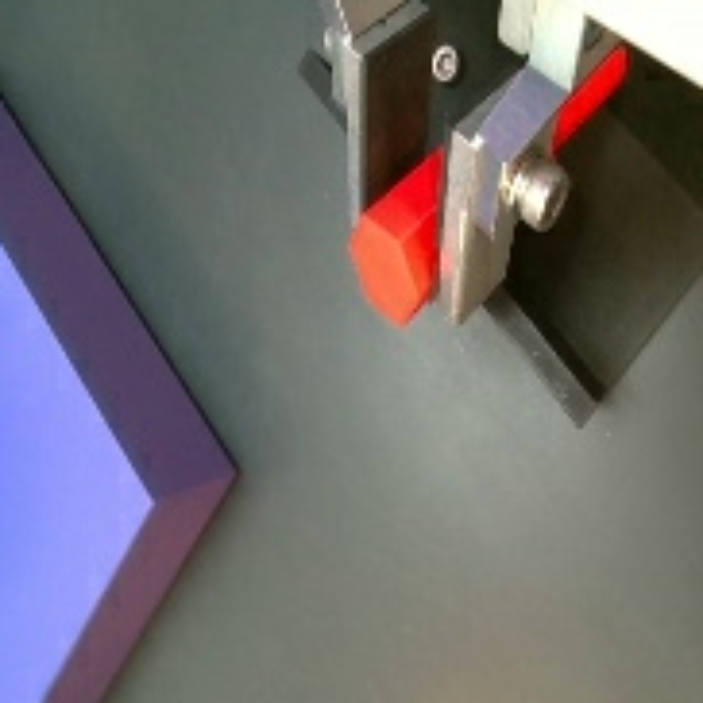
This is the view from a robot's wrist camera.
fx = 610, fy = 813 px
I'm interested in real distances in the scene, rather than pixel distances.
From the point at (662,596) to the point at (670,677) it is 0.021 m.
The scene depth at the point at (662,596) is 0.195 m.
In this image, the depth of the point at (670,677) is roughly 0.195 m.
